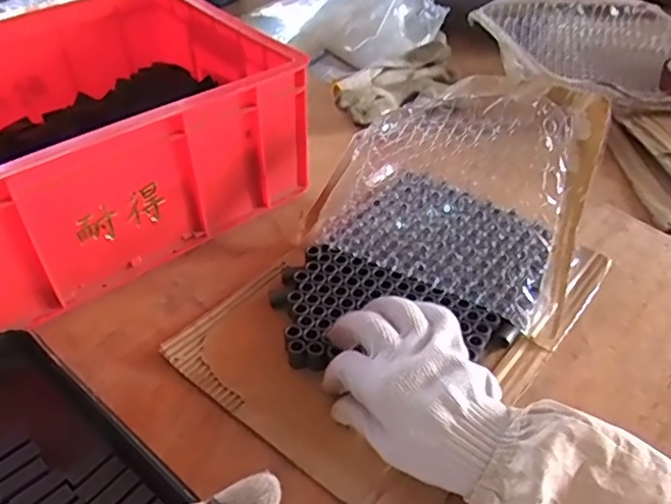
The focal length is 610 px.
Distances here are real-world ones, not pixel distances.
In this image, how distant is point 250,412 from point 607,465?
23.4cm

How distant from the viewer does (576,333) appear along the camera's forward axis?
1.618ft

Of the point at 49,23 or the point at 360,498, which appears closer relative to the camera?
the point at 360,498

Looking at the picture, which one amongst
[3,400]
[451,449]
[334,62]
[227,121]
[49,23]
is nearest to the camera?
[451,449]

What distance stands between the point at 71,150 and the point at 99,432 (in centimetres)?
20.1

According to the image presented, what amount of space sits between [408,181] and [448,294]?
98 mm

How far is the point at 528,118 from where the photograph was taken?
18.19 inches

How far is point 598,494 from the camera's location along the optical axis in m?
0.32

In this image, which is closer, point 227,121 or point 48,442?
point 48,442

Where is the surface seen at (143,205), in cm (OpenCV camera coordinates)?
(-16.4, -3.9, 51.6)

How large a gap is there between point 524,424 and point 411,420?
2.50 inches

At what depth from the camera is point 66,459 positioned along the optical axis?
398 millimetres

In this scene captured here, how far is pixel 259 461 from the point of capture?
40.9 centimetres

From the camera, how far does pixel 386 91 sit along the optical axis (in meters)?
0.78

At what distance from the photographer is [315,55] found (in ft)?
3.04

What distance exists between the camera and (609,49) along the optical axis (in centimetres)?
93.4

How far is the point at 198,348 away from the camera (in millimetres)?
478

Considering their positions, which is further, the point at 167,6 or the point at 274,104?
the point at 167,6

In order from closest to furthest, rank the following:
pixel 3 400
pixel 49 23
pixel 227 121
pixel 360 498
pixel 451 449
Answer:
pixel 451 449 < pixel 360 498 < pixel 3 400 < pixel 227 121 < pixel 49 23

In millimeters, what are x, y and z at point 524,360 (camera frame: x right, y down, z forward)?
(146, 84, 469)

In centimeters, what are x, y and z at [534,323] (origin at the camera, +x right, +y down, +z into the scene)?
(15.9, 5.7, 48.4)

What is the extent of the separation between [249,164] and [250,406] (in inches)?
9.36

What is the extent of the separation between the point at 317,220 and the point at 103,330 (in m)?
0.21
